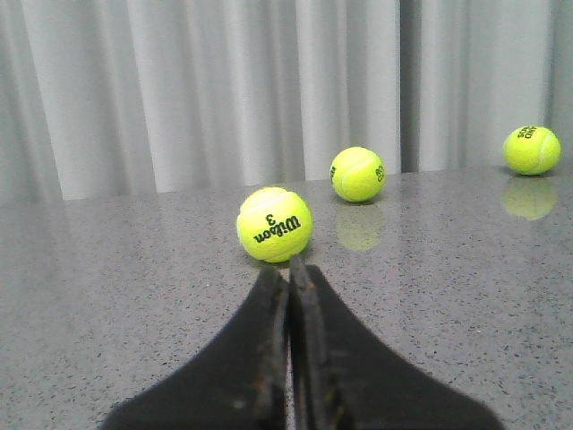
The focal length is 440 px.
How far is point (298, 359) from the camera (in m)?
0.10
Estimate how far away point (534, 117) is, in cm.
64.7
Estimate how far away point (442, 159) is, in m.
0.67
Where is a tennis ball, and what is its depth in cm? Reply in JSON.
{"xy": [275, 219], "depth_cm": 37.1}
